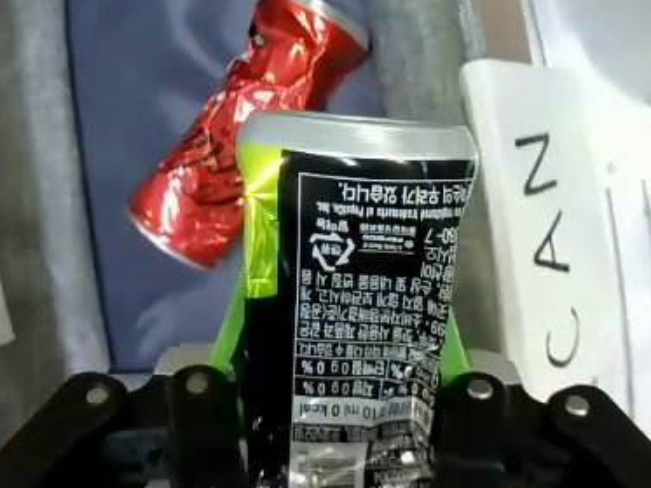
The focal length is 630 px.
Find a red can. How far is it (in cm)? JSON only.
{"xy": [304, 47], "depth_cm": 27.4}
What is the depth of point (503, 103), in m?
0.205
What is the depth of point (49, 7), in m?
0.319
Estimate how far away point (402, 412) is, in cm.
11.2
